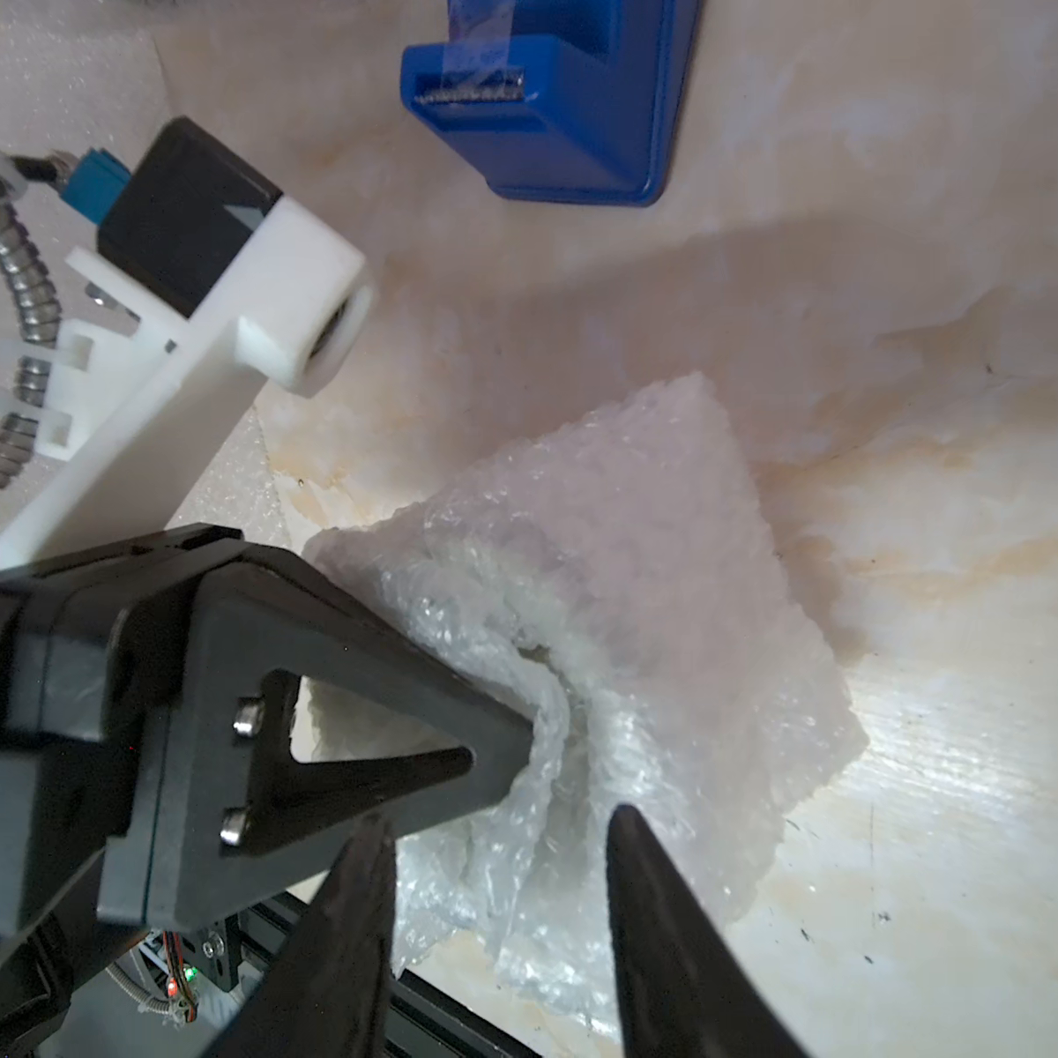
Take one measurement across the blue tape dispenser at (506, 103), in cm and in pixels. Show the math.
Actual span ≈ 7.9 cm
Opposite edges: (404, 103), (680, 103)
Span in pixels = 680 - 404 = 276 px
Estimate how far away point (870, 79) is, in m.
0.157
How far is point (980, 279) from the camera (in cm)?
15.0
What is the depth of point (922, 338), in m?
0.158
